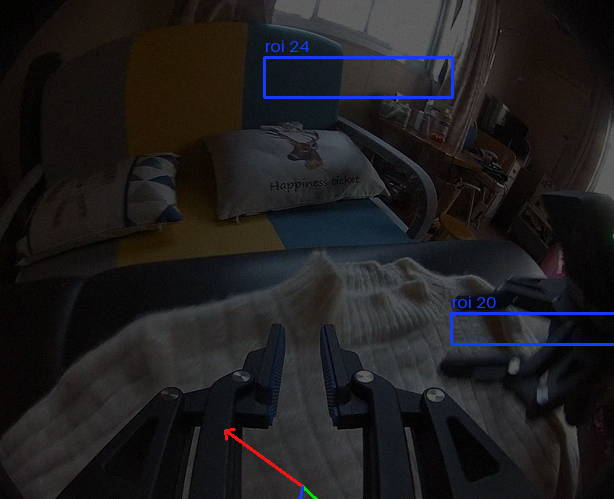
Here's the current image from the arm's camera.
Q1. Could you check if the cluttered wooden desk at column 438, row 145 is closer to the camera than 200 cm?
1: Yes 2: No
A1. 1

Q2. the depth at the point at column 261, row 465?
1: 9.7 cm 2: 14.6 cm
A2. 1

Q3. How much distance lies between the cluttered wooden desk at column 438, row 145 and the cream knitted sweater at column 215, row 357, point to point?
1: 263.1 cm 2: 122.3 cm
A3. 2

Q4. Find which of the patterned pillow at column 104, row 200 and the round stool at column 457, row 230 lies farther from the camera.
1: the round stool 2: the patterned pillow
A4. 1

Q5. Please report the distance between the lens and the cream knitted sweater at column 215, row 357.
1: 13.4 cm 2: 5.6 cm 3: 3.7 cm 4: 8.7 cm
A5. 1

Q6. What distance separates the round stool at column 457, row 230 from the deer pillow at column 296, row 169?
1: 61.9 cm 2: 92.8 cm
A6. 2

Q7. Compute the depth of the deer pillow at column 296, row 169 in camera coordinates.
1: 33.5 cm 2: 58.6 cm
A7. 2

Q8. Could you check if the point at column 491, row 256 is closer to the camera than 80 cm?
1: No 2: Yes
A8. 2

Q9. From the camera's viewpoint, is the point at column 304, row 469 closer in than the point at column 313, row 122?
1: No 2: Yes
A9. 2

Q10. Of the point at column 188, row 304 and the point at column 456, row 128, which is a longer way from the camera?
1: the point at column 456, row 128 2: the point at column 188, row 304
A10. 1

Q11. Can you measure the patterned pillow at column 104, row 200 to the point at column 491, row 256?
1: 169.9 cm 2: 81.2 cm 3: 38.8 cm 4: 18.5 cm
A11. 2

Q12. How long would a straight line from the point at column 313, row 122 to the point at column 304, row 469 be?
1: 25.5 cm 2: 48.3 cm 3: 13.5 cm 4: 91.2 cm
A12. 4

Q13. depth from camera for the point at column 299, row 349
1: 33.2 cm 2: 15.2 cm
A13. 2

